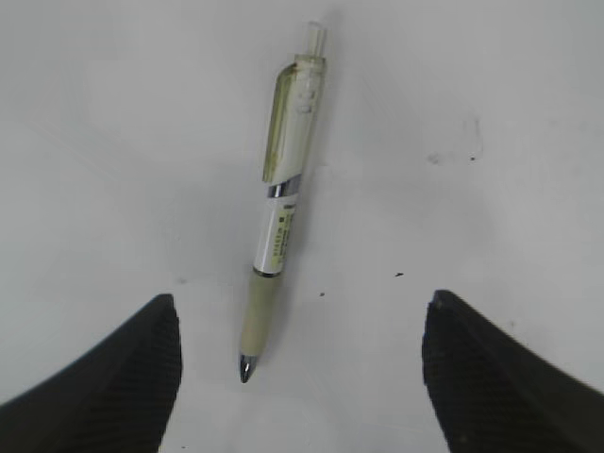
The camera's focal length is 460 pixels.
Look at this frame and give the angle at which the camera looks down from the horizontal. 70 degrees
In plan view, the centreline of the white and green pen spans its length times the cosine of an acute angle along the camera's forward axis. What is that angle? 5 degrees
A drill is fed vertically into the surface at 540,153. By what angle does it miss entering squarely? 0 degrees
